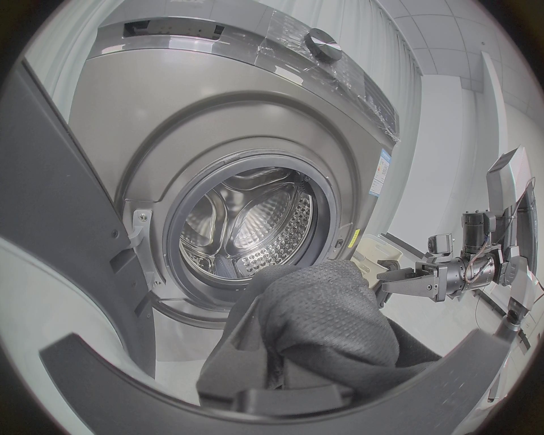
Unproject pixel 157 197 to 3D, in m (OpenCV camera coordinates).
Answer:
(-0.136, -0.023, 0.148)

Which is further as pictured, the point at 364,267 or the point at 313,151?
the point at 364,267

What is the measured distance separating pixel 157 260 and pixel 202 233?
1.058 ft

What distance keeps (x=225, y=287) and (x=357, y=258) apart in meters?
0.556

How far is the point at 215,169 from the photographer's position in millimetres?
161

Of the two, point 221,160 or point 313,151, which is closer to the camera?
point 221,160

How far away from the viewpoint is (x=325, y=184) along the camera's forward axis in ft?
0.787

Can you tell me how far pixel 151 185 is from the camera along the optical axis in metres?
0.139

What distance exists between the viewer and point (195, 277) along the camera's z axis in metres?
0.263

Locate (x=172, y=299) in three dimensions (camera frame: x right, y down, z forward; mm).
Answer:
(-179, 149, 211)

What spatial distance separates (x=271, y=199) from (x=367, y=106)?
1.372 feet

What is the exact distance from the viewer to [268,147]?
0.181 meters

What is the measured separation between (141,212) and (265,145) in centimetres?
17.7

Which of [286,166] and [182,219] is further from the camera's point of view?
[286,166]

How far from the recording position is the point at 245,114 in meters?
0.151

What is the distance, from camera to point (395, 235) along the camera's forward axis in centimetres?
189.1

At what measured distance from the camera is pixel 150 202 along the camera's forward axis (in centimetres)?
14.6
